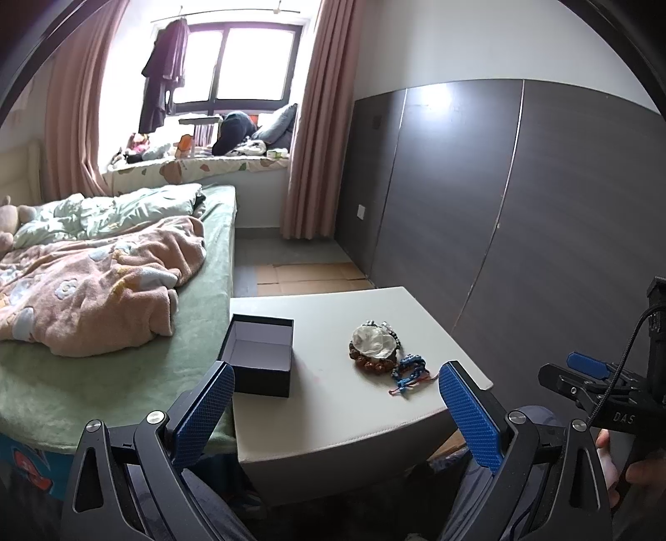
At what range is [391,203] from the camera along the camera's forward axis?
4.281 ft

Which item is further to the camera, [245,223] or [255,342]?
[245,223]

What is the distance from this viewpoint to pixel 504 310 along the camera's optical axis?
70.3cm

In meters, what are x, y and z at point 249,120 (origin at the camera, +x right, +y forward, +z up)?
(-0.762, 1.841, 1.515)

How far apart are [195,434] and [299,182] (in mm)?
1808

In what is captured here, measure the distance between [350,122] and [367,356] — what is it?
1.835 meters

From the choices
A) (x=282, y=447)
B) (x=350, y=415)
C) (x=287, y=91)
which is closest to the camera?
(x=282, y=447)

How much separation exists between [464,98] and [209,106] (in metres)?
2.476

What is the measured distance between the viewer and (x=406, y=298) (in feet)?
2.050

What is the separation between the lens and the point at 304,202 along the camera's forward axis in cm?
179.2

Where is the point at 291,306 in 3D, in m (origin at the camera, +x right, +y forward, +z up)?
(-0.093, 0.541, -0.037)

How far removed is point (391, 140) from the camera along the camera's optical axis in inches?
48.37

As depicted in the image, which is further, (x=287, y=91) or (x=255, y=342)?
(x=287, y=91)

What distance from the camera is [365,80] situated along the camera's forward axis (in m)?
1.388

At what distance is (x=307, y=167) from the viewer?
64.55 inches

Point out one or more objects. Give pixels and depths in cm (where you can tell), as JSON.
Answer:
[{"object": "rumpled blanket", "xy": [95, 287]}, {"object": "bed", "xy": [139, 381], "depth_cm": 29.9}]

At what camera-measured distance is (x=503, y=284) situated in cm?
70.4

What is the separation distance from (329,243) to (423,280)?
1101mm
